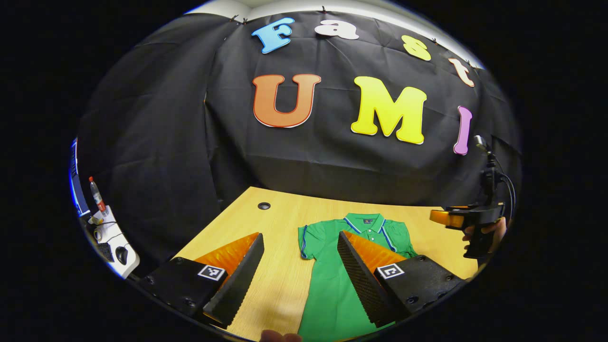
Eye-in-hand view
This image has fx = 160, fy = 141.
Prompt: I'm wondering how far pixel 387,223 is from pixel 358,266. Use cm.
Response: 54.0 cm.

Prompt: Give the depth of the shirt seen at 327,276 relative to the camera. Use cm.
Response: 29.3 cm.

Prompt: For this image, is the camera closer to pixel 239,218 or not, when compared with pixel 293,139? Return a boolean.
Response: True

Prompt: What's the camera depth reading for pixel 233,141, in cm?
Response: 64.7 cm.

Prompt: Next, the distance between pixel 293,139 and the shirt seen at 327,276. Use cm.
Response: 57.5 cm.

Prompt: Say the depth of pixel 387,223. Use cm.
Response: 50.9 cm.

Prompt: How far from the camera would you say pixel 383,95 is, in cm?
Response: 50.1 cm.

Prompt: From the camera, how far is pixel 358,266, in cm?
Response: 8.4 cm.

